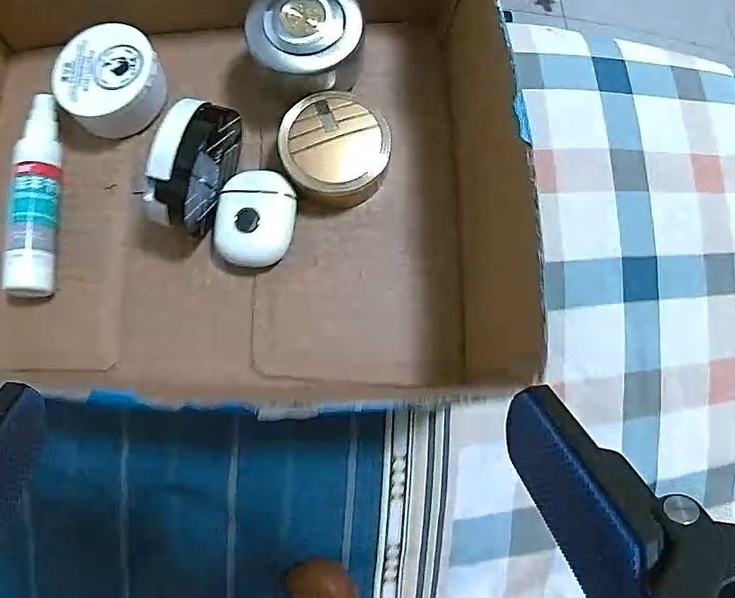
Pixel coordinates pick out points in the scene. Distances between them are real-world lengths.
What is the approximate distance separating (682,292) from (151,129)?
0.366 metres

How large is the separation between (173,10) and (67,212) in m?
0.151

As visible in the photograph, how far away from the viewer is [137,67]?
28.6 cm

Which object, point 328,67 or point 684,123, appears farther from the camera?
point 684,123

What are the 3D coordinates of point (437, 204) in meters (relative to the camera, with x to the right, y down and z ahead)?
(0.042, -0.054, 0.324)

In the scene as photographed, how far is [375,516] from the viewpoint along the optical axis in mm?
302

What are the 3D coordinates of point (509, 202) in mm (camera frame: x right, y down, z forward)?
(64, -41, 241)

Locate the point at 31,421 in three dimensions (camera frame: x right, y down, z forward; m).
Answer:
(-0.063, 0.026, 0.092)

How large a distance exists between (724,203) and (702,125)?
60mm

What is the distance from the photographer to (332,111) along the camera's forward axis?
0.981 ft

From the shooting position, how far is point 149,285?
31.0 cm

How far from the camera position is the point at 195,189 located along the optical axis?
0.268 metres

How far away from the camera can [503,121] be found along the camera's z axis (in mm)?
240

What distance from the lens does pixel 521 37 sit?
0.347 meters

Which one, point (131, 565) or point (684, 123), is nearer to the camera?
point (131, 565)

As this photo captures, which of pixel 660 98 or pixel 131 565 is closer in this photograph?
pixel 131 565

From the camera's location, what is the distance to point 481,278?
0.288 m

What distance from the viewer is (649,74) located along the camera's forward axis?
1.148ft

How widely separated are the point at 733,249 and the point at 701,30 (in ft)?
4.246

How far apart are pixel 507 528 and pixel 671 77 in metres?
0.331

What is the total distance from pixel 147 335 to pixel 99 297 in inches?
1.56
